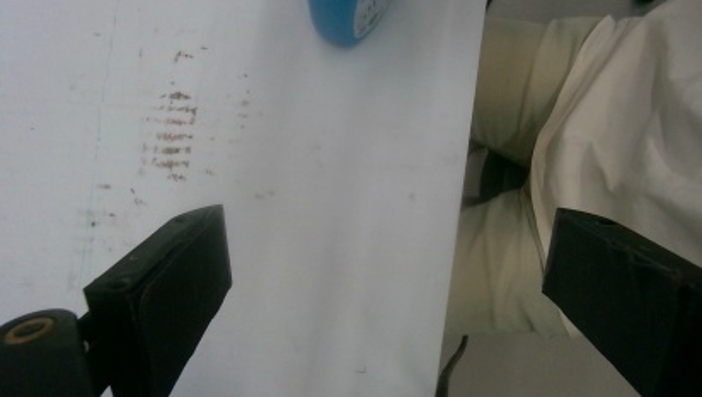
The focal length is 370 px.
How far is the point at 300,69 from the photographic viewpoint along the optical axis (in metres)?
0.301

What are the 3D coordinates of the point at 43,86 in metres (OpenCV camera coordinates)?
(-0.255, -0.093, 0.300)

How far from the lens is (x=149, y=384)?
61 millimetres

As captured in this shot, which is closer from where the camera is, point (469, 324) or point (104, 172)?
point (104, 172)

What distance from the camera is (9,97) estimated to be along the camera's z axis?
0.300 metres

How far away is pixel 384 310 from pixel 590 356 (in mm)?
810

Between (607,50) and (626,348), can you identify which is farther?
(607,50)

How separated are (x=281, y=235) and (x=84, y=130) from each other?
0.608ft

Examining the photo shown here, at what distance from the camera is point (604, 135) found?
35.9cm

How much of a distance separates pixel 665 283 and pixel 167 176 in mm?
313

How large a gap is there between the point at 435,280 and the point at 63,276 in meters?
0.303

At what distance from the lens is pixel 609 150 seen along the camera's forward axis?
35.2 cm

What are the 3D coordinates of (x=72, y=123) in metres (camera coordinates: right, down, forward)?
(-0.230, -0.062, 0.299)

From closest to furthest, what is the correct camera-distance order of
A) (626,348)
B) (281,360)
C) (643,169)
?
(626,348), (281,360), (643,169)

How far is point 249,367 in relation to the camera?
0.297 metres

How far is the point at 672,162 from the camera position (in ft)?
1.008

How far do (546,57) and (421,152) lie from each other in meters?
0.229

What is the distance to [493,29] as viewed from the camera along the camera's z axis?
0.438 meters

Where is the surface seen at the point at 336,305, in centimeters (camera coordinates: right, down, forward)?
(-1.2, 8.7, 29.8)

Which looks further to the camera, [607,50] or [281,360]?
[607,50]

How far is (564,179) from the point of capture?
14.53 inches

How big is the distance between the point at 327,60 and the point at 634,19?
0.340 meters

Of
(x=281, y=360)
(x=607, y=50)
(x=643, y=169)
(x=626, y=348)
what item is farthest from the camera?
(x=607, y=50)
